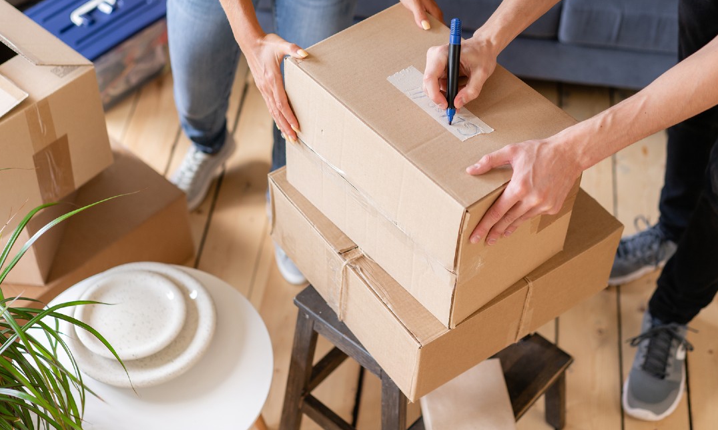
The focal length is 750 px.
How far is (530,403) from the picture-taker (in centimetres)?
137

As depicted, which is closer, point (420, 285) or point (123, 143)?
point (420, 285)

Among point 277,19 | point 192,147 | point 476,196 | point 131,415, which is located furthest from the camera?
point 192,147

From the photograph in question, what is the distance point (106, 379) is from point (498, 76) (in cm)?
74

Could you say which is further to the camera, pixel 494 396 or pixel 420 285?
pixel 494 396

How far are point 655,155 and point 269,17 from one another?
3.75ft

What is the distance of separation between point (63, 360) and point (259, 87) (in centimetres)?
53

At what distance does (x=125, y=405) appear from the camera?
1169 millimetres

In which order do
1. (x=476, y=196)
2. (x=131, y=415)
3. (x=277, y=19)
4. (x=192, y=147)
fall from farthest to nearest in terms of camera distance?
(x=192, y=147) > (x=277, y=19) > (x=131, y=415) > (x=476, y=196)

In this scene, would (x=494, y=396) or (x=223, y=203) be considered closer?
(x=494, y=396)

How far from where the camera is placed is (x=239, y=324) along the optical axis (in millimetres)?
1277

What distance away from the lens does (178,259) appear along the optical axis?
1.83 metres

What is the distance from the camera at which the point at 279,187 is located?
3.95 feet

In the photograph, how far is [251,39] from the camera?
1227 mm

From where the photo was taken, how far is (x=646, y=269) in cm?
182

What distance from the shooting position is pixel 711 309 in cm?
179

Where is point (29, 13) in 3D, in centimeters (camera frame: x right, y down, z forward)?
(-91, -56, 207)

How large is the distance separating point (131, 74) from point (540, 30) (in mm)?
1176

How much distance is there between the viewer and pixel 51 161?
1349 millimetres

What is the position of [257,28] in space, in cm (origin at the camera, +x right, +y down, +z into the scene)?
(-17, -31, 124)

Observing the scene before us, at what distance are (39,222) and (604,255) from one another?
1.00m

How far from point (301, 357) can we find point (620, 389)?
0.75m

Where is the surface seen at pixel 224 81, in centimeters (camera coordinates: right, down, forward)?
(-30, -30, 169)
